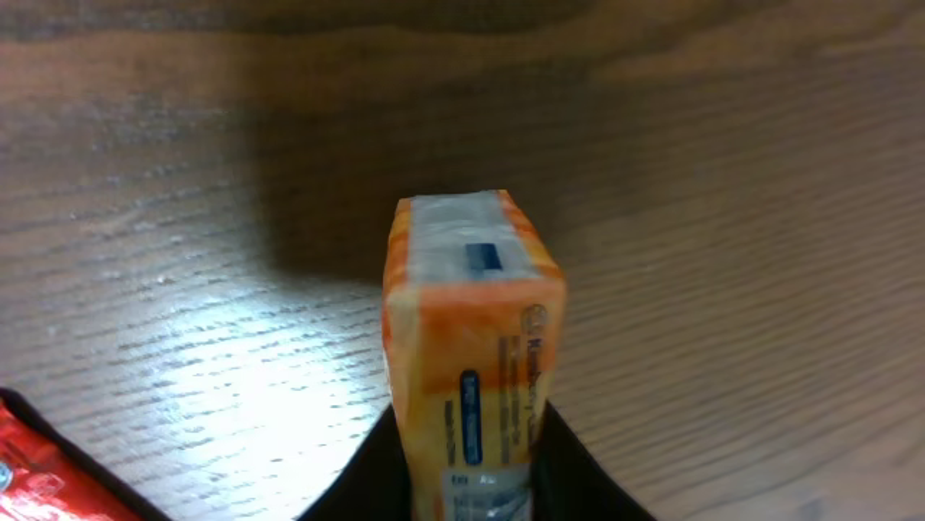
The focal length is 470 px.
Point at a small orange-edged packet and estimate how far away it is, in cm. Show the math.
Position in the image: (473, 306)
Opposite edges: (386, 356), (554, 356)
Size in pixels = 554 - 386 = 168 px
Real size ≈ 2.3 cm
Distance from the camera = focal length × real size / size in pixels = 470 × 2.3 / 168 = 6.4 cm
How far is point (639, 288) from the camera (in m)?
0.144
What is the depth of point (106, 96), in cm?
9.5
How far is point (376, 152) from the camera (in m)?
0.112
